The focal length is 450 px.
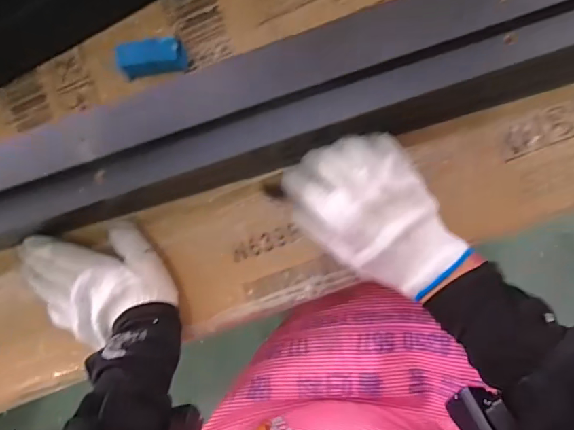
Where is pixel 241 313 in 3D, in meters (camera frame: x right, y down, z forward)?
(-0.042, 0.092, 0.412)

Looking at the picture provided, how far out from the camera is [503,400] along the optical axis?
30.3 centimetres

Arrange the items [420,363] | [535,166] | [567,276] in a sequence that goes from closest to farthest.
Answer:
1. [535,166]
2. [420,363]
3. [567,276]

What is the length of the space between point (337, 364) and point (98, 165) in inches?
11.07

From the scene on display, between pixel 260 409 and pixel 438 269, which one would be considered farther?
pixel 260 409

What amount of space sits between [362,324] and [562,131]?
9.76 inches

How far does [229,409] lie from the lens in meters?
0.439

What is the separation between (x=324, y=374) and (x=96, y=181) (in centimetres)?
27.2

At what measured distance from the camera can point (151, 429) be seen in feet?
1.086

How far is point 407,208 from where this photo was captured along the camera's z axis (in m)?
0.346

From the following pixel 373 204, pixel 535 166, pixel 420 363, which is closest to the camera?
pixel 373 204

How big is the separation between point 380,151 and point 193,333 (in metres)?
0.237

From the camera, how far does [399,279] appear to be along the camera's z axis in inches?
14.18

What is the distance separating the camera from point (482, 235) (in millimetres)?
391

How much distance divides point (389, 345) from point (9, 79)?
459 millimetres

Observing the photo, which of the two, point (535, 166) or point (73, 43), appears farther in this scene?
point (73, 43)

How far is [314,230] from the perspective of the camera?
0.380 meters

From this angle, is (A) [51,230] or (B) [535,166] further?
(A) [51,230]

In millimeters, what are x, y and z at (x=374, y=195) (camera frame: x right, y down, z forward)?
(66, -14, 338)

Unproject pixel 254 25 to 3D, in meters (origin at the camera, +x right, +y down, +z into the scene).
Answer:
(-0.030, -0.173, 0.436)

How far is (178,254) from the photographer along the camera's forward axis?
43.2 centimetres

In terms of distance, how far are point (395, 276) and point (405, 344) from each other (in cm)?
10.9

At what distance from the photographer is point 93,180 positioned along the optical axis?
14.50 inches
